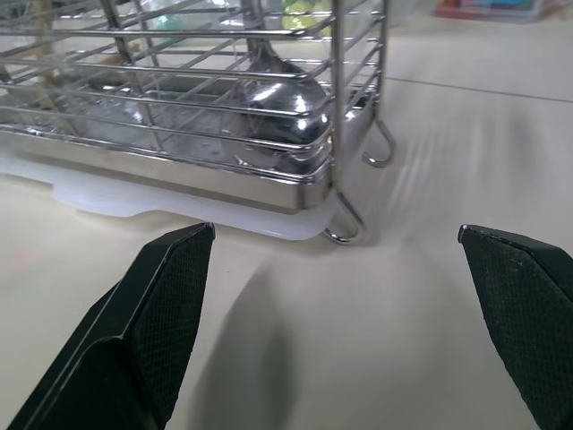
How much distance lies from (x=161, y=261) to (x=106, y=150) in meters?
0.098

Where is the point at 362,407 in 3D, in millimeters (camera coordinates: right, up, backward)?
(19, -46, -84)

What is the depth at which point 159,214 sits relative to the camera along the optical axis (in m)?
0.149

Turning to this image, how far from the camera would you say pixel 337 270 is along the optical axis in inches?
4.65

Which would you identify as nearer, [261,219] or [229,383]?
[229,383]

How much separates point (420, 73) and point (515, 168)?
128mm

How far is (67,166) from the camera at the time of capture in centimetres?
17.2

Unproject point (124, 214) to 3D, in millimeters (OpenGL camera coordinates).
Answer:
(-66, 0, -147)

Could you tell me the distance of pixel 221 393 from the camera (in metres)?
0.090

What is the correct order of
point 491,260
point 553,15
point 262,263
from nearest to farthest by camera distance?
point 491,260 → point 262,263 → point 553,15

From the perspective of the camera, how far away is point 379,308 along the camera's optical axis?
0.105m

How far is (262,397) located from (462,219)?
97 millimetres

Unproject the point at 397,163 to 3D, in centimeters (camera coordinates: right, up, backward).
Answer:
(5.5, 2.4, -16.9)

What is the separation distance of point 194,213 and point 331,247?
0.056m

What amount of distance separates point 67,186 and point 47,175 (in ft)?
0.061

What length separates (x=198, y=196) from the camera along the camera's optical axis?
0.144 metres

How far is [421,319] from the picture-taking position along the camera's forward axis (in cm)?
9.8

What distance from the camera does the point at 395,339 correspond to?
9.6 centimetres

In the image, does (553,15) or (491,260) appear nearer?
(491,260)

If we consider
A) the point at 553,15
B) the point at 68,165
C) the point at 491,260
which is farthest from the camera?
the point at 553,15

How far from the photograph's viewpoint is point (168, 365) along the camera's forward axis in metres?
0.069

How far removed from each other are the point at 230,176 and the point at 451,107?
150 millimetres

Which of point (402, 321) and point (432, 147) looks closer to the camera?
point (402, 321)
